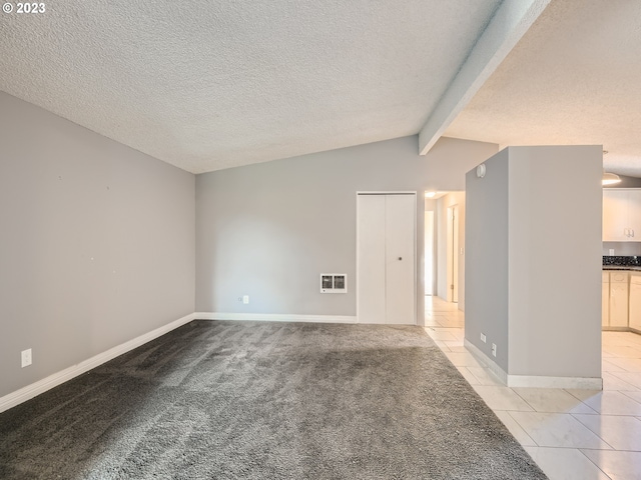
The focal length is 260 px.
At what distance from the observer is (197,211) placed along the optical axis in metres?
4.38

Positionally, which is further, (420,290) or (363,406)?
(420,290)

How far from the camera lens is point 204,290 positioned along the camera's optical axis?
172 inches

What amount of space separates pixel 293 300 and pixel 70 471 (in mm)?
2974

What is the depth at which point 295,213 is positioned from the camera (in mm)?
4254

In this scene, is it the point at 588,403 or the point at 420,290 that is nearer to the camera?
the point at 588,403

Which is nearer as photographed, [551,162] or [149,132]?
[551,162]

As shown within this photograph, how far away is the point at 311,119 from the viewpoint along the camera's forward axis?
3.09 m

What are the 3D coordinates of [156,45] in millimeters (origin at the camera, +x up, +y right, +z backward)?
(1265, -1063, -1711)

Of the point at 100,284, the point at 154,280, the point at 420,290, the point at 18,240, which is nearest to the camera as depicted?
the point at 18,240

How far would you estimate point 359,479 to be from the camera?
138 centimetres

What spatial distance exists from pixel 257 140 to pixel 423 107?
82.5 inches

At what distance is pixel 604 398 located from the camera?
2152 mm

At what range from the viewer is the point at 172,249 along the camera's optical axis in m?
3.87

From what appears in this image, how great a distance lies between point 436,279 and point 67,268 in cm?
658

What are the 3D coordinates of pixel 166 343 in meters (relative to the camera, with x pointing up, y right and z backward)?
(-1.30, -1.92, -3.30)

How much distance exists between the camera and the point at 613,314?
3.87 m

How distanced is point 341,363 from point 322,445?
1.17 m

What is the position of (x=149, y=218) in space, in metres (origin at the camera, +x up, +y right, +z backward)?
(0.28, -2.22, -3.43)

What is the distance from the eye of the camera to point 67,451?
1.57 m

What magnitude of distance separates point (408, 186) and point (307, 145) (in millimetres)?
1692

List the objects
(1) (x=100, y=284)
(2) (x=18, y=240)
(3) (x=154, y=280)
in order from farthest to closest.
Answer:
(3) (x=154, y=280) → (1) (x=100, y=284) → (2) (x=18, y=240)

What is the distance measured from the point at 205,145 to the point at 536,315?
399cm
